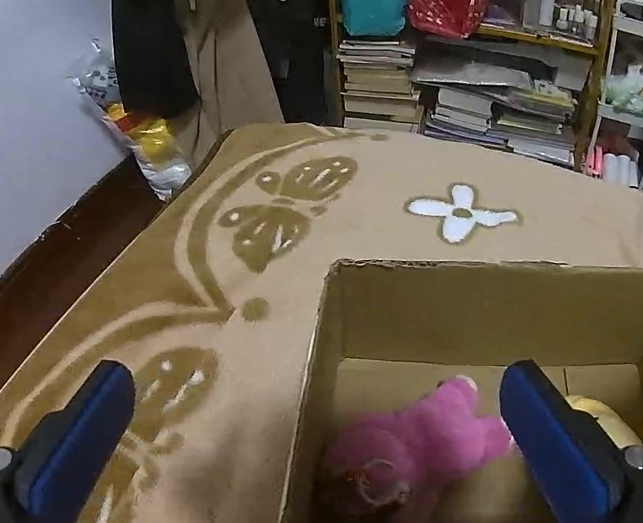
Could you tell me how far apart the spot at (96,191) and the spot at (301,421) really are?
120.0cm

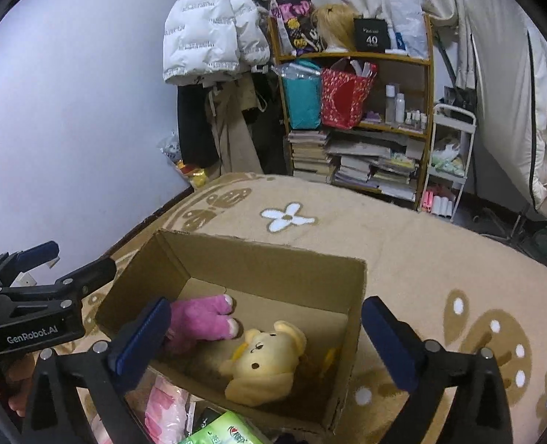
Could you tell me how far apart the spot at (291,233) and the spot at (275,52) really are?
89.4cm

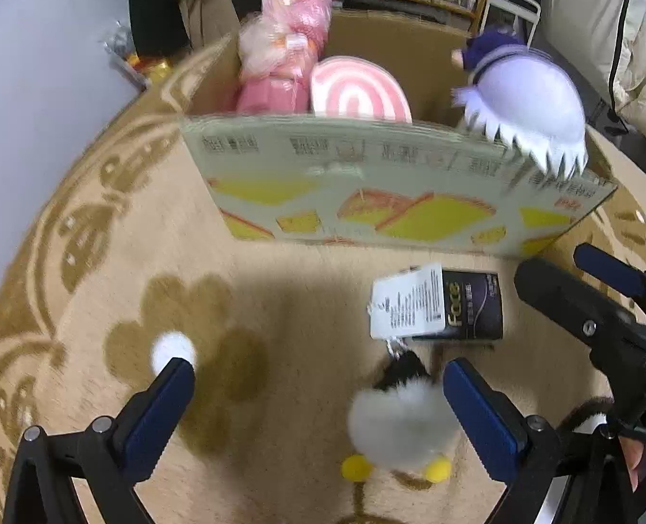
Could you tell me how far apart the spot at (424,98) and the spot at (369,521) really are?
32.8cm

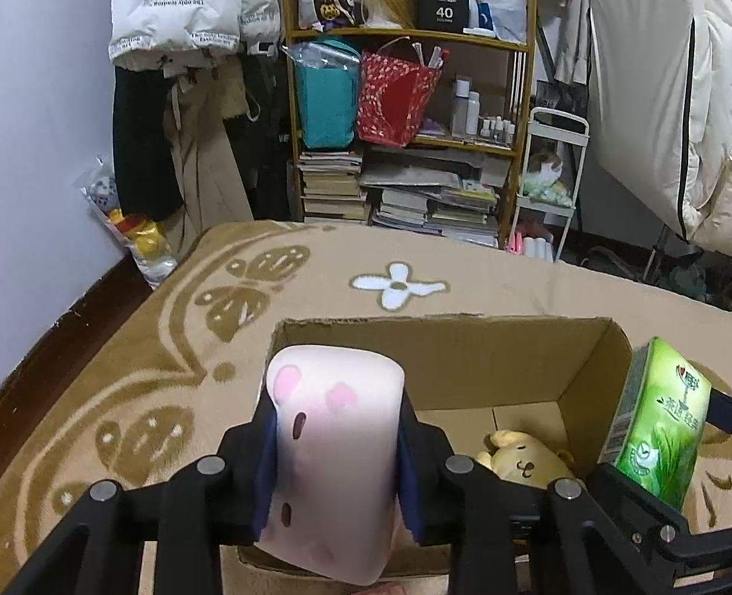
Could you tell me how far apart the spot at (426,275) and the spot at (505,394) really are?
20.9cm

